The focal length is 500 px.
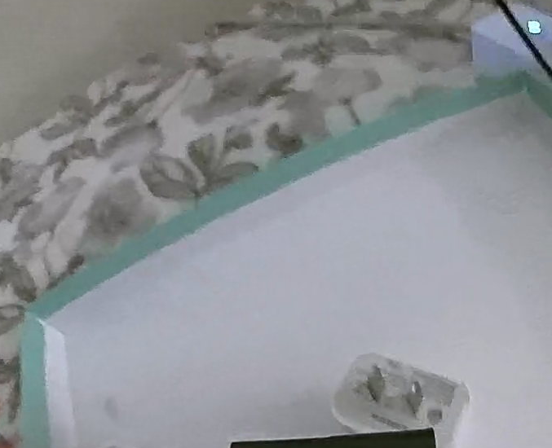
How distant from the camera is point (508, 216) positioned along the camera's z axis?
212 mm

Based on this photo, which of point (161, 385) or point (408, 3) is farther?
point (408, 3)

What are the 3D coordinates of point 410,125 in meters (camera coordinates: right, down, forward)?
(0.064, -0.051, 0.240)

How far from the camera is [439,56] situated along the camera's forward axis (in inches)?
11.86

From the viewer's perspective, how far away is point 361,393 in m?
0.14

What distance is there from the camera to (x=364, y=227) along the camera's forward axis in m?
0.23

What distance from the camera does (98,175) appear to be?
13.77 inches

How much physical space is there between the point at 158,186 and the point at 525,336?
8.93 inches

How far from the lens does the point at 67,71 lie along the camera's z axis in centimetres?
47.7

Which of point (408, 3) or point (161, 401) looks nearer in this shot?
point (161, 401)

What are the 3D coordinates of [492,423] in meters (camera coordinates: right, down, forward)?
(0.080, 0.071, 0.161)

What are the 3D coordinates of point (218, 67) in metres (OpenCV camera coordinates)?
(-0.046, -0.124, 0.378)

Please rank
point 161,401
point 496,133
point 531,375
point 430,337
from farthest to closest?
point 496,133 > point 161,401 > point 430,337 > point 531,375

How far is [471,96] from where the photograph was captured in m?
0.23

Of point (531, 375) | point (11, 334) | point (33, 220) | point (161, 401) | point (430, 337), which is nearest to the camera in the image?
point (531, 375)

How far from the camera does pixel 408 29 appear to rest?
1.086ft

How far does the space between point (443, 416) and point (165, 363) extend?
14.2 centimetres

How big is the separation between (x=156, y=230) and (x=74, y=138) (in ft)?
0.68

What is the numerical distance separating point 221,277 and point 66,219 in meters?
0.15

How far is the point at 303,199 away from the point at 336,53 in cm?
13.9

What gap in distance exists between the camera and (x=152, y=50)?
48.6 centimetres
